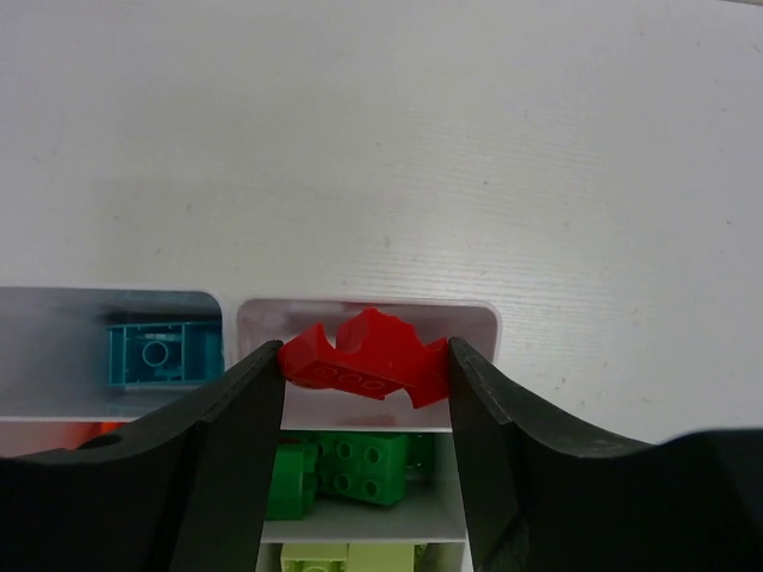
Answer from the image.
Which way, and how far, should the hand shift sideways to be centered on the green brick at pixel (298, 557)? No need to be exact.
left: 0.04 metres
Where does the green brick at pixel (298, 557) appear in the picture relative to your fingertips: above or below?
below
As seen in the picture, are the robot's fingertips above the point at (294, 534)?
yes
